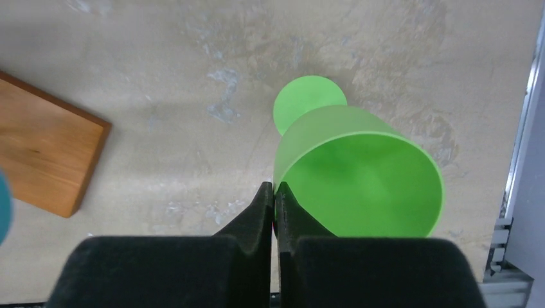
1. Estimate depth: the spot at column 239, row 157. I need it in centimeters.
32.7 cm
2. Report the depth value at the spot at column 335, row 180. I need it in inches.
7.2 in
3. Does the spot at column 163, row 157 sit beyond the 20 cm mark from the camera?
yes
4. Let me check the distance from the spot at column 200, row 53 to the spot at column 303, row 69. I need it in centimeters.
11.2 cm
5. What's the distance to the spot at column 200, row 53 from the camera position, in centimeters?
29.5 cm
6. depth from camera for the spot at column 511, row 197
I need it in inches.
15.0 in
